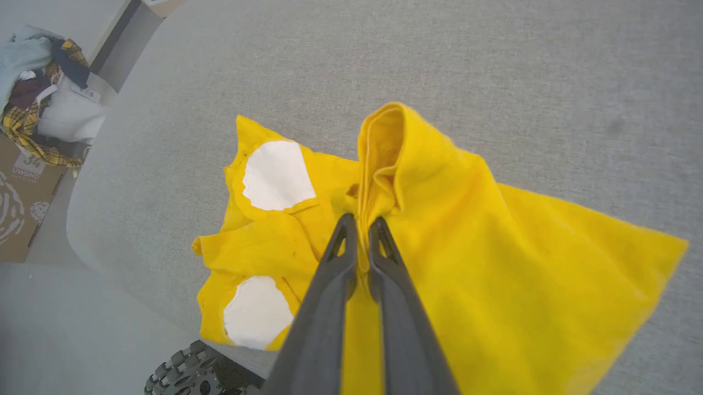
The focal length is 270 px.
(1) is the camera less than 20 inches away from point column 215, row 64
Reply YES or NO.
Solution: YES.
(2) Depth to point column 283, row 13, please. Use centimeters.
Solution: Approx. 34.2 centimeters.
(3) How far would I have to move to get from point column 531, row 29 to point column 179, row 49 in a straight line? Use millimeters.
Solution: Approx. 472 millimeters.
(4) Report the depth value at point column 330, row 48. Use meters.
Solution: Approx. 0.285 meters.
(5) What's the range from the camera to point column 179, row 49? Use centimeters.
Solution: Approx. 41.8 centimeters.
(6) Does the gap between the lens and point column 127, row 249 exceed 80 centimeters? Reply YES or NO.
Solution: NO.
